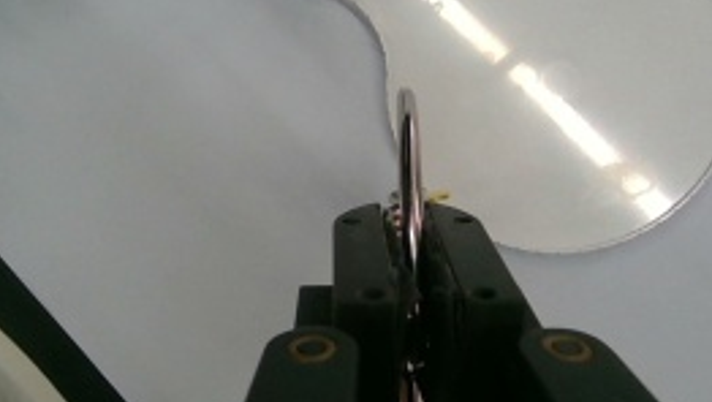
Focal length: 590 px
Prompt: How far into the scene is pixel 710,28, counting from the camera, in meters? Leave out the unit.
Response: 0.286

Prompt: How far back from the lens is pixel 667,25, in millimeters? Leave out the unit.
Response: 289

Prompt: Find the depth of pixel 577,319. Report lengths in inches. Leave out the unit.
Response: 12.1

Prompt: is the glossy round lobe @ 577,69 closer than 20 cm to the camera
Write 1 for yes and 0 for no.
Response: 0

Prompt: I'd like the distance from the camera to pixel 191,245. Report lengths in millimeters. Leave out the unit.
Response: 339

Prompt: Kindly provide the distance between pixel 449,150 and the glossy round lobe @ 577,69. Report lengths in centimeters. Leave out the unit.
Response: 7.4

